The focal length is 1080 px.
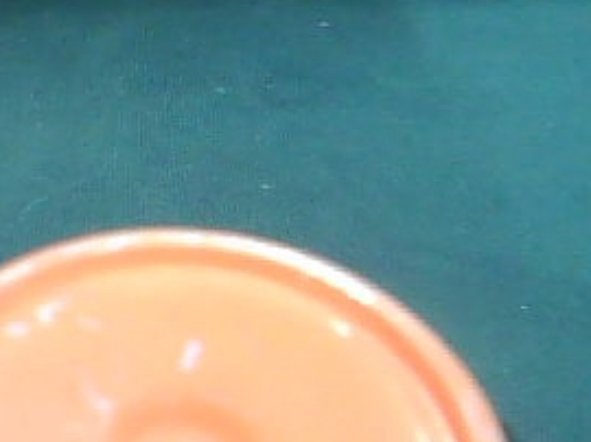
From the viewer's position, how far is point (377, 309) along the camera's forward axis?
0.325 feet

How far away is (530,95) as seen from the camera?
777 millimetres

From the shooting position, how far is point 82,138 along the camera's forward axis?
0.705 meters

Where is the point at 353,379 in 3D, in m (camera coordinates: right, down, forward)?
(0.005, 0.013, 0.093)

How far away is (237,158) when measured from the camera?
699 millimetres

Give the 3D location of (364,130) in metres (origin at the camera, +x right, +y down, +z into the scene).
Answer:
(0.046, -0.061, 0.733)

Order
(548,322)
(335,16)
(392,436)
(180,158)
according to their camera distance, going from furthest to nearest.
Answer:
(335,16) > (180,158) > (548,322) > (392,436)

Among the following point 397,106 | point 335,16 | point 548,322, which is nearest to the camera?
point 548,322

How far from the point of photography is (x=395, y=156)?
0.713 metres

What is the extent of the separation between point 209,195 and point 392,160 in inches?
4.90

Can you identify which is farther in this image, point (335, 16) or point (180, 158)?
point (335, 16)

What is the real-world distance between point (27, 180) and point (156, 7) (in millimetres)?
237

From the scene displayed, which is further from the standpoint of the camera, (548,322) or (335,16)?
(335,16)

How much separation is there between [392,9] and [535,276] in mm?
308

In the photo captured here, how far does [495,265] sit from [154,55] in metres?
0.303

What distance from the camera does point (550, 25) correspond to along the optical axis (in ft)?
2.807

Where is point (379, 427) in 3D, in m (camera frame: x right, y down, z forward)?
(0.007, 0.017, 0.090)

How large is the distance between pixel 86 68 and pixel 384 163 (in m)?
0.229

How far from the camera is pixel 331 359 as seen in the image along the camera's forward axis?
9.4 centimetres

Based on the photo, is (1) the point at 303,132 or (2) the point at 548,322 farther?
(1) the point at 303,132

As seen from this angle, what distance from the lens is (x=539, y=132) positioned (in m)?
0.743

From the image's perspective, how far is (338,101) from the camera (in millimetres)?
757

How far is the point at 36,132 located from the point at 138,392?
0.641m
